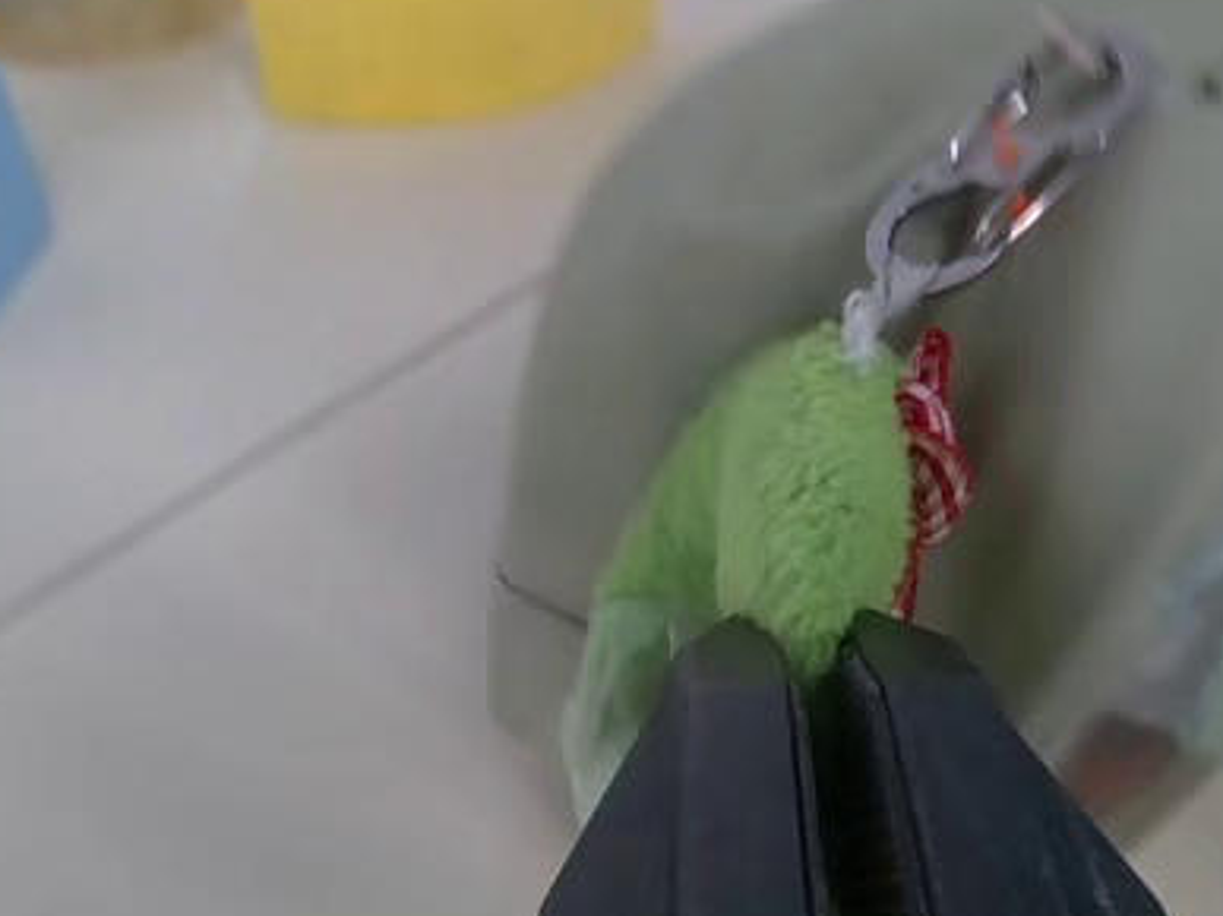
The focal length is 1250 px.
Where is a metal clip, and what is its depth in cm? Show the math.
Location: (1028, 146)
Opposite edges: (958, 133), (1046, 209)
Span in the image = √((1046 − 958)² + (209 − 133)²) = 116 px
Real span ≈ 1.1 cm
Depth = focal length × real span / span in the image = 1250 × 1.1 / 116 = 11.9 cm
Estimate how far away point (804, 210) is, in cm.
12.5
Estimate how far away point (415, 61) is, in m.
0.347
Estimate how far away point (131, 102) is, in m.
0.355
